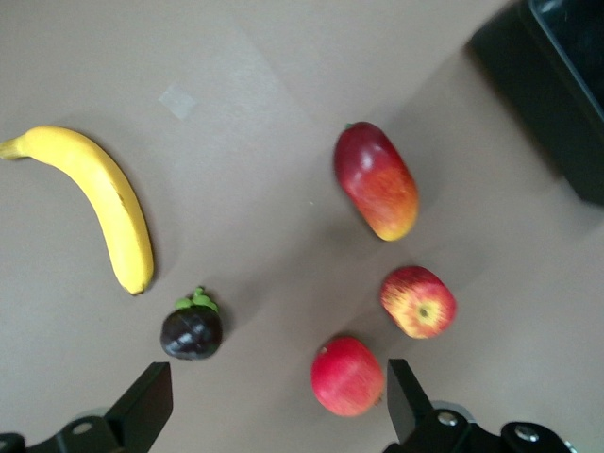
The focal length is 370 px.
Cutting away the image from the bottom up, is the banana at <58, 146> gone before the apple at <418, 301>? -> No
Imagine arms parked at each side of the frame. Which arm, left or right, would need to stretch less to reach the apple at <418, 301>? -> Right
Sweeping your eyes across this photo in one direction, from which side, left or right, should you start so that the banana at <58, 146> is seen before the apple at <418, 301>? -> Left
